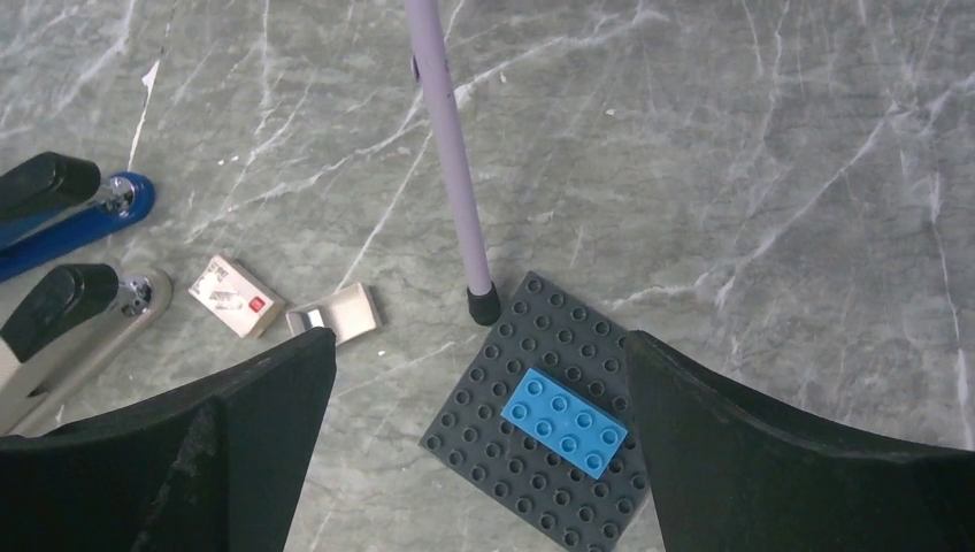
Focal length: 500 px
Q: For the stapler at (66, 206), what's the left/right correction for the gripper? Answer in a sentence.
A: The lateral offset of the stapler at (66, 206) from the gripper fingertips is 263 mm to the left.
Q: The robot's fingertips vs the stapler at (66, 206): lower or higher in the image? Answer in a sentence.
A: The robot's fingertips are lower in the image.
